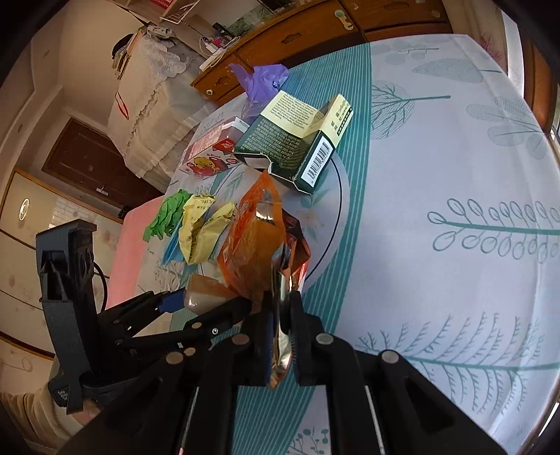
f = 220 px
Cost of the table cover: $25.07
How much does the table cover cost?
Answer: The table cover costs $25.07.
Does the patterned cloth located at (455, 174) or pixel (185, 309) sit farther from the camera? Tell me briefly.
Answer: Pixel (185, 309).
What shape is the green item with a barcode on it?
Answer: A rectangular box
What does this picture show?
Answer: A black gripper reaches over a table with a leaf-patterned cover, where small boxes and colourful crumpled wrappers are gathered.
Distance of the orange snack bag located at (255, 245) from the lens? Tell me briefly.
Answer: Somewhere near 11.8 cm.
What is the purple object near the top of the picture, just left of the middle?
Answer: A crumpled purple wrapper
